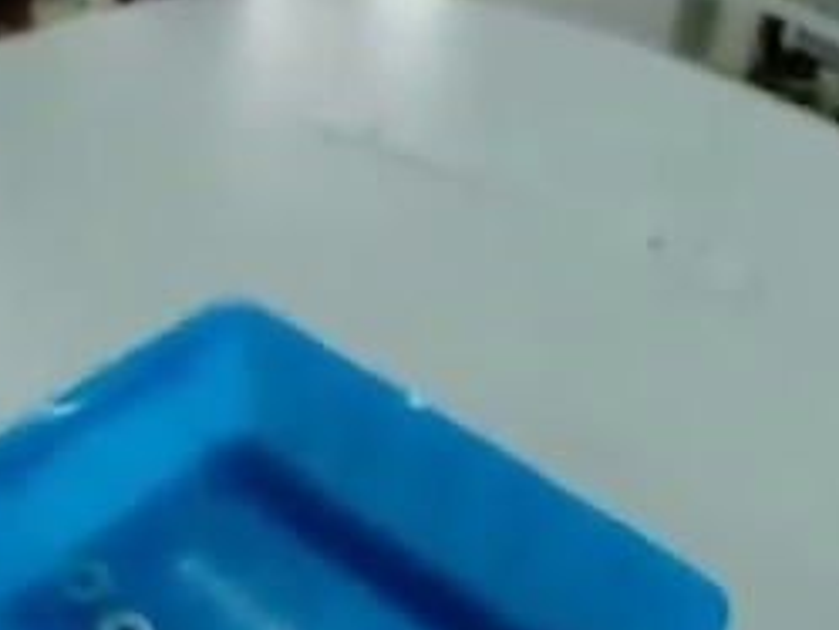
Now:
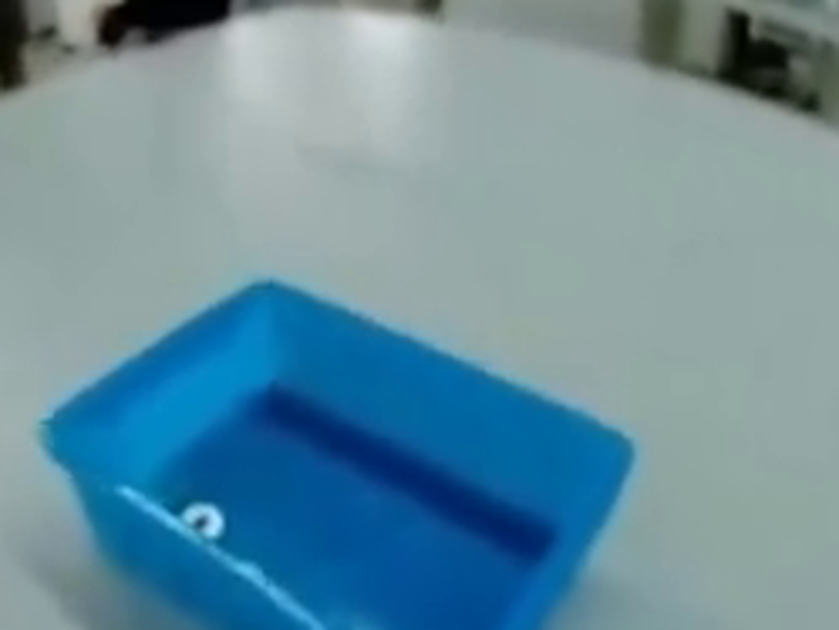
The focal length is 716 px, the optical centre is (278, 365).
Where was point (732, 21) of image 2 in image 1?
[767, 27]
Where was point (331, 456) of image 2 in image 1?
[309, 541]
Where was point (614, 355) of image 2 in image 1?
[669, 416]
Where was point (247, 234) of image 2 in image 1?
[234, 222]
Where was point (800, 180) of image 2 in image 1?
out of view
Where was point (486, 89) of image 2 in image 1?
[522, 73]
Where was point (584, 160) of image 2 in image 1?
[631, 163]
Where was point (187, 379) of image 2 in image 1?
[122, 432]
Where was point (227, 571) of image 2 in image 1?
out of view
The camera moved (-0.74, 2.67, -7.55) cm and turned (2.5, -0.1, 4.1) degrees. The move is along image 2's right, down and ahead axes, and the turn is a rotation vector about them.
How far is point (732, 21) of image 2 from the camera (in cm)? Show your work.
Same point in image 1: (767, 27)
Lens distortion: too large to triangulate
Depth by eye ~ 345.7 cm
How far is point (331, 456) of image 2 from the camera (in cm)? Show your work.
Same point in image 1: (309, 541)
Lens distortion: small
Without the rotation = (309, 541) rotated by (-2.5, 0.1, -4.1) degrees = (324, 572)
Shift in y = 572 - 456 = 116 px
Pixels from centre = 572 - 365 = 207 px
Depth = (focal length * move down - pixels from centre * move ahead) / shift = (716 * 2.67 - 207 * (-7.55)) / 116 = (1911.72 - (-1562.85)) / 116 = 3474.57 / 116 = 30.0 cm
